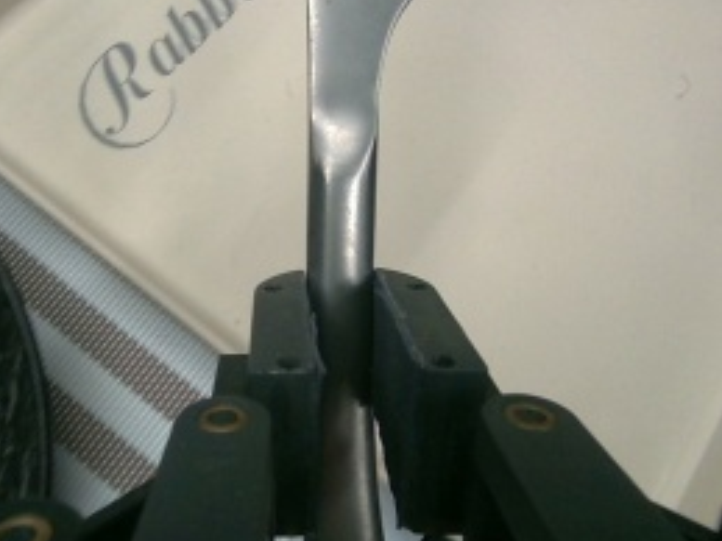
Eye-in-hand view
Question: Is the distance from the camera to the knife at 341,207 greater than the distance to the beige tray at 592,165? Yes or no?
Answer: No

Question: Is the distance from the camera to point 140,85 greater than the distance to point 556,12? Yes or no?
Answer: No

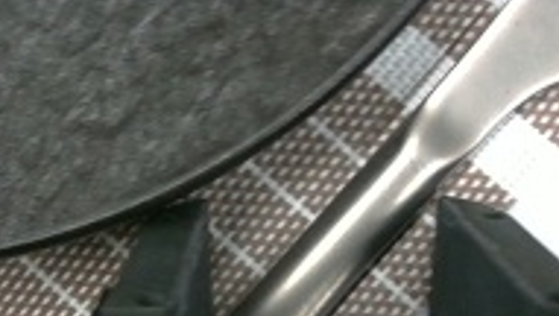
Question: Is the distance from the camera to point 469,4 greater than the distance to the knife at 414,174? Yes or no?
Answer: Yes

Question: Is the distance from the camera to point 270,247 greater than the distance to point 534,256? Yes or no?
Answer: Yes

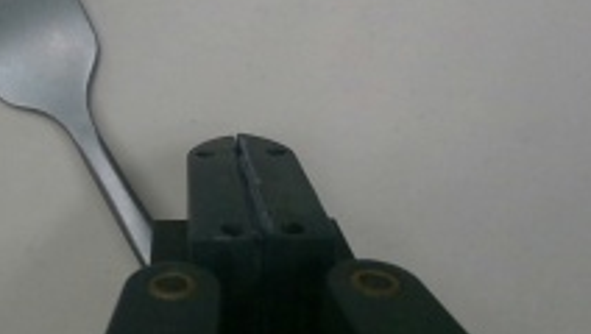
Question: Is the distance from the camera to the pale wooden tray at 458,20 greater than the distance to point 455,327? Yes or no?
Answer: Yes

